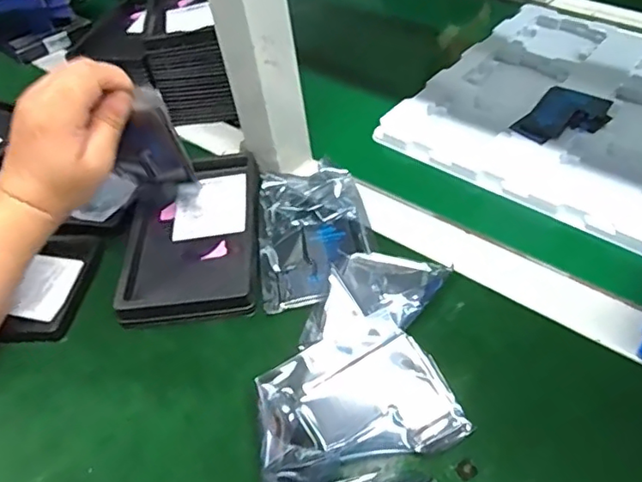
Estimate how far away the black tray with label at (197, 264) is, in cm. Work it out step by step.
Endpoints: (194, 160), (194, 318)
Actual size: about 12.2 cm
Size in pixels = 318 - 160 = 158 px
Focal length: about 560 px
Distance from the camera = focal length * actual size / size in pixels = 560 * 12.2 / 158 = 43.2 cm
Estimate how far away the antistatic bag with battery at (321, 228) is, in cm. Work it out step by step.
Endpoints: (319, 163), (318, 302)
Actual size: about 10.7 cm
Size in pixels = sqrt((319 - 318)^2 + (302 - 163)^2) = 139 px
Distance from the camera = focal length * actual size / size in pixels = 560 * 10.7 / 139 = 43.1 cm
